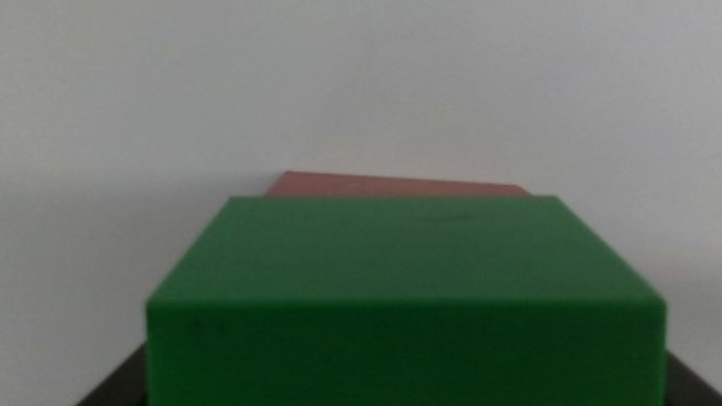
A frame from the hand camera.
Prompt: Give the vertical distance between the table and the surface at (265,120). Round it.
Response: 0.00m

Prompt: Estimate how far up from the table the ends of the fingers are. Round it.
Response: 0.06m

